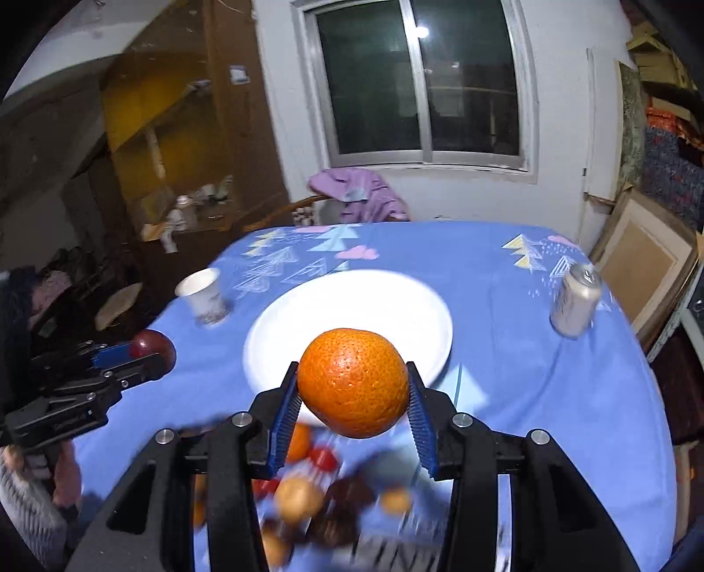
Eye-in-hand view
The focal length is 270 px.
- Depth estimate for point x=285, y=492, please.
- About 0.177 meters.
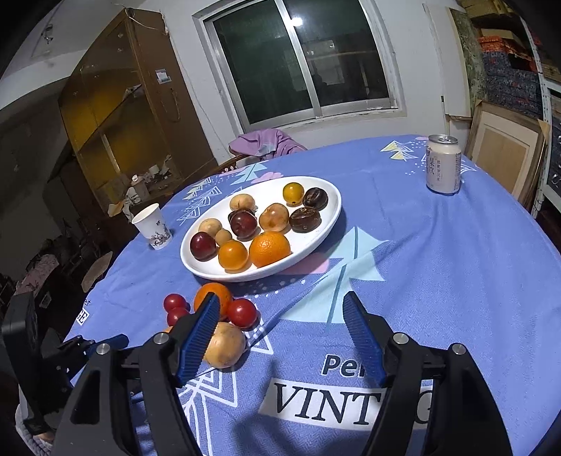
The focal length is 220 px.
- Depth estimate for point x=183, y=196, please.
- About 0.665 meters.
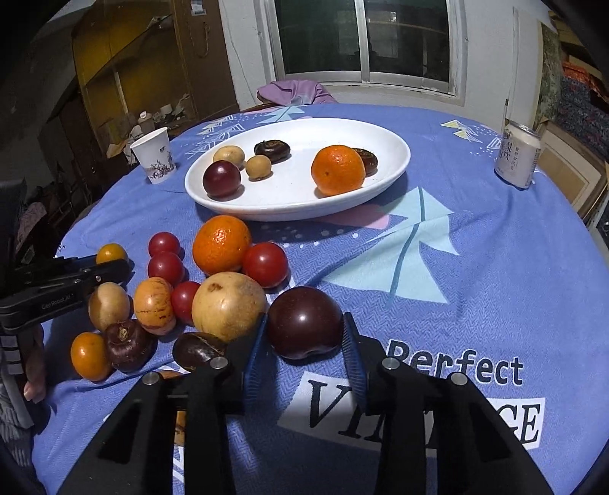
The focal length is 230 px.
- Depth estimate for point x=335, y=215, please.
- About 0.206 meters.
